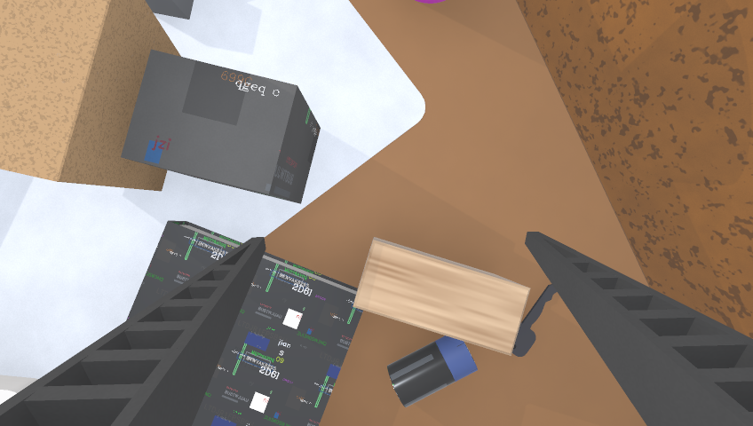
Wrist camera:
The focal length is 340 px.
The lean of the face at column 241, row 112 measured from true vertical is 90 degrees.
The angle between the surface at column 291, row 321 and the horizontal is 0 degrees.
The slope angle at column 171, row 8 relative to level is 90 degrees.
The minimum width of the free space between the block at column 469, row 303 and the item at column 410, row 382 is 0.005 m.
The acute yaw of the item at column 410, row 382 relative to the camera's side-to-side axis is 27 degrees.
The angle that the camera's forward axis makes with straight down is 2 degrees.
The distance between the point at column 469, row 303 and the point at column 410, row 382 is 0.067 m.
